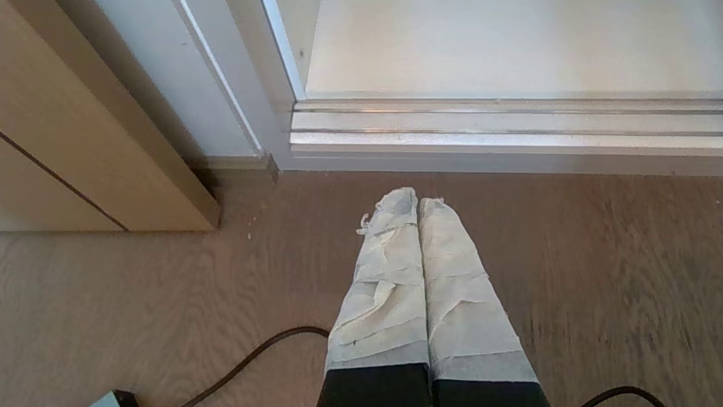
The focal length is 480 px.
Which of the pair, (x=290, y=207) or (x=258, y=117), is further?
(x=290, y=207)

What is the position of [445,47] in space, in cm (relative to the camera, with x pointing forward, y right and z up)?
(86.9, 15.1, 28.0)

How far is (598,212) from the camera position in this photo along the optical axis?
0.78 meters

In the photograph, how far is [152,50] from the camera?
0.59 metres

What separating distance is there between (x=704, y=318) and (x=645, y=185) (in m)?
0.23

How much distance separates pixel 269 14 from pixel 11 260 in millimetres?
612

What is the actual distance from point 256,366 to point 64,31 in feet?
1.60

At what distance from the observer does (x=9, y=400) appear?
2.315 feet

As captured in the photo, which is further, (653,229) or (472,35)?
(472,35)

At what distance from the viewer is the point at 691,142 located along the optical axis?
740 mm

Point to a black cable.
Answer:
[251, 356]

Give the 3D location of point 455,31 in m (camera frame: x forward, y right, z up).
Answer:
(0.883, 0.172, 0.313)

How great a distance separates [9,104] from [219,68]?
23.0 cm

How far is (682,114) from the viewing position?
0.77 m

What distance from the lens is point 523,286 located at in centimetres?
72.9

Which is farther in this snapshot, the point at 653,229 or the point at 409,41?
the point at 409,41

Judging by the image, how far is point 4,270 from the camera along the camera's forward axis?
0.81 metres

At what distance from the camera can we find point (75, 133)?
54.9 centimetres
